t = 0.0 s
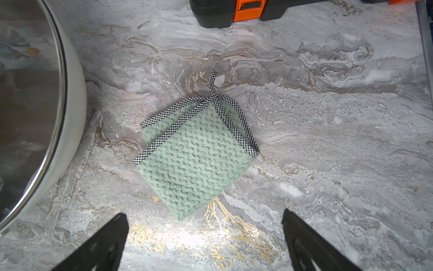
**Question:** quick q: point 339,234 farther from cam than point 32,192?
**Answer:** yes

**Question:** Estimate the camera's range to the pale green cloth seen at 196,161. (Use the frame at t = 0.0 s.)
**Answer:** 21.7cm from the camera.

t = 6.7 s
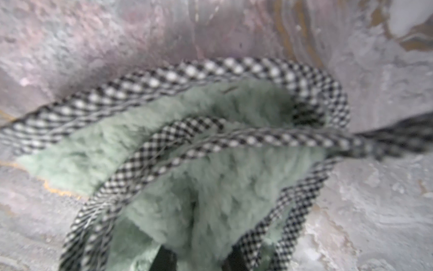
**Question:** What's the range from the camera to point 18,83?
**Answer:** Approximately 5.5cm.

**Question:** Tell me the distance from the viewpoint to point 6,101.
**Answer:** It's 5.7cm away.

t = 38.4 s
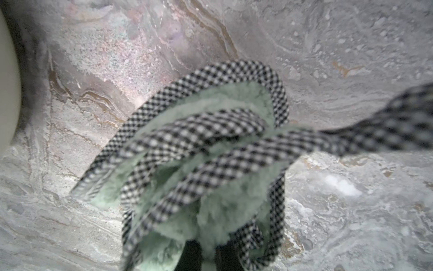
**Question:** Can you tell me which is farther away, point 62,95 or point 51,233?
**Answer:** Point 51,233 is further.

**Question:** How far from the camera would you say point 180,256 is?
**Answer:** Estimated at 6.1cm.

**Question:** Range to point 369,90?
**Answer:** Depth: 11.2cm.

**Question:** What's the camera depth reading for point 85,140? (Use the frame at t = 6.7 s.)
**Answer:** Depth: 6.0cm.

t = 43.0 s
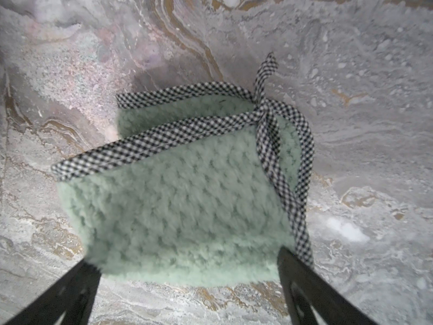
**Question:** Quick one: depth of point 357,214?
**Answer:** The camera is 15.1cm from point 357,214.

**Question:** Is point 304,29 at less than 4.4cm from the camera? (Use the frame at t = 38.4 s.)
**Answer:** no

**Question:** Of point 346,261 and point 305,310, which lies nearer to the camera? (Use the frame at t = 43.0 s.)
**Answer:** Point 305,310, by the look of it.

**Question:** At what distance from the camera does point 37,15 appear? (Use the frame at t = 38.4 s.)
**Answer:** Estimated at 13.4cm.

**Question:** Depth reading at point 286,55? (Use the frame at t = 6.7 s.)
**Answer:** Estimated at 6.7cm.

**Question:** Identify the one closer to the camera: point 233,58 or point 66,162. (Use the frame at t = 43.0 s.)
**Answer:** It's point 66,162.

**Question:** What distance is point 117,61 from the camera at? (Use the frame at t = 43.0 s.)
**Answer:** The camera is 12.1cm from point 117,61.

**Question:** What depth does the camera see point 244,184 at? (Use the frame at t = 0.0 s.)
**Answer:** Depth: 23.1cm.

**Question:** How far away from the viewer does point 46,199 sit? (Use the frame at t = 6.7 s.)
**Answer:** I'd estimate 7.7cm.

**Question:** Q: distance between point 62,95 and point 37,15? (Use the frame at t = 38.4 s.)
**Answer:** About 6.6cm apart.

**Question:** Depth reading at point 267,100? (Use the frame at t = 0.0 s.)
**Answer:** It's about 23.8cm away.

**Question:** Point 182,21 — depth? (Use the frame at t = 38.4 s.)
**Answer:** It's 11.7cm away.

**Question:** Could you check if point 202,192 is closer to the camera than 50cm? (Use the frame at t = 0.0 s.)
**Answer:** yes

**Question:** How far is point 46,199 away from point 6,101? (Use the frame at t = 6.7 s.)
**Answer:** My estimate is 4.7cm.

